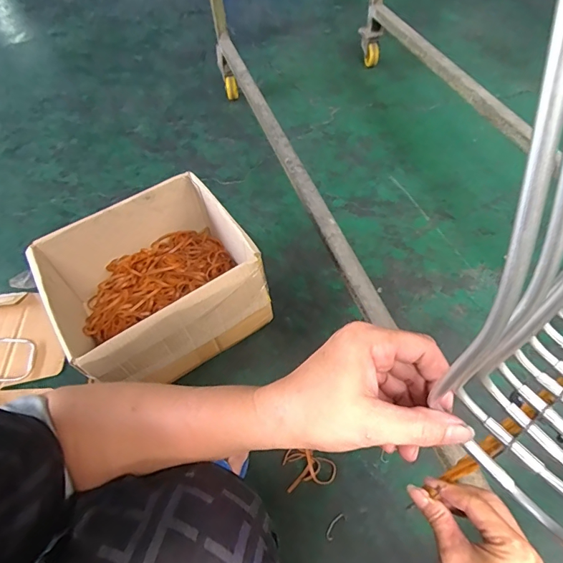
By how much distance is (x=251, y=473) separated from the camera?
0.64 m

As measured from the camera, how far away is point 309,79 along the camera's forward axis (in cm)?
134.6

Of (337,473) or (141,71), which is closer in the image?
(337,473)

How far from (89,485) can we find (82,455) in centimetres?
2.3

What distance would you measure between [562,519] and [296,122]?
1.06 m

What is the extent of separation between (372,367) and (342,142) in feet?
3.36

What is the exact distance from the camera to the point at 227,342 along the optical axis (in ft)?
2.42

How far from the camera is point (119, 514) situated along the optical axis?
0.800ft

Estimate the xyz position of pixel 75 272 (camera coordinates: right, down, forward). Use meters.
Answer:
(-0.383, -0.017, 0.757)

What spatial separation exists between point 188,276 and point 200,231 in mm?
153

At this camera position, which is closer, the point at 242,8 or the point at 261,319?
the point at 261,319

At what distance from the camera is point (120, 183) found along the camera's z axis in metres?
1.09

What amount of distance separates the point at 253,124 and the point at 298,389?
1.09 meters

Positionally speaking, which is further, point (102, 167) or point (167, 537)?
point (102, 167)

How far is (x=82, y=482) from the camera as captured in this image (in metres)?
0.29

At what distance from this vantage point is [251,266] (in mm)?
636

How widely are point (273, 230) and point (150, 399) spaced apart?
2.228ft

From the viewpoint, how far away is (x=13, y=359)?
801 millimetres

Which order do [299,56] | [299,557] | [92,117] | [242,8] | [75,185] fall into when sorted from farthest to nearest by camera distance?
[242,8], [299,56], [92,117], [75,185], [299,557]

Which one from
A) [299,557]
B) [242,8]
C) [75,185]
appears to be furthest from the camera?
[242,8]

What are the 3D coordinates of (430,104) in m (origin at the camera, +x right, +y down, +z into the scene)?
(0.451, -0.538, 1.235)

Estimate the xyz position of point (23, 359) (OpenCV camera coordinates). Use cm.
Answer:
(-50.8, 15.4, 80.0)

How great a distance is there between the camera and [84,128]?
1216 millimetres
